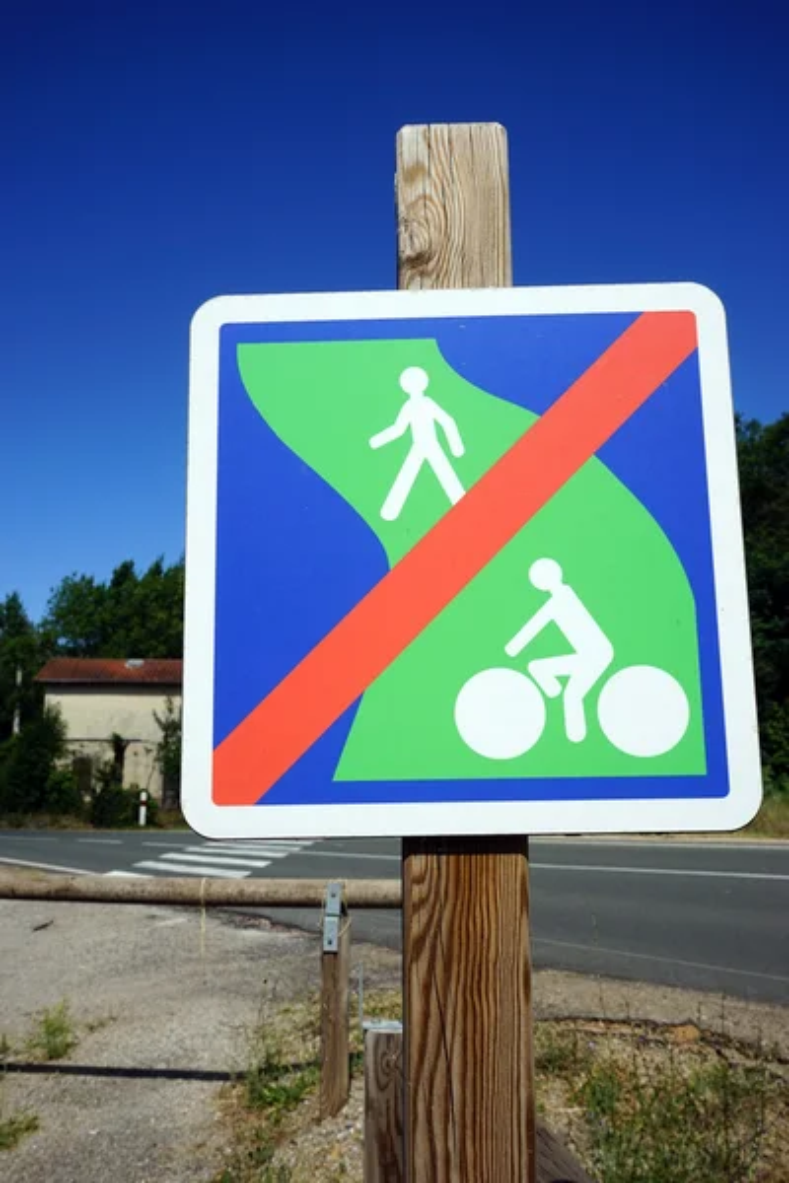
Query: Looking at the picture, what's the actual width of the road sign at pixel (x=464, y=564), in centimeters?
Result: 52.1 centimeters
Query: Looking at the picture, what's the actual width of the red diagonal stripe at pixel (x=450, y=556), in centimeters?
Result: 5.8 centimeters
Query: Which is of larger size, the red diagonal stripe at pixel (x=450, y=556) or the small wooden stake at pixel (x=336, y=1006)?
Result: The red diagonal stripe
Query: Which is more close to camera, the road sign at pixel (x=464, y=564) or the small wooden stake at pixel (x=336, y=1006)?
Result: The road sign
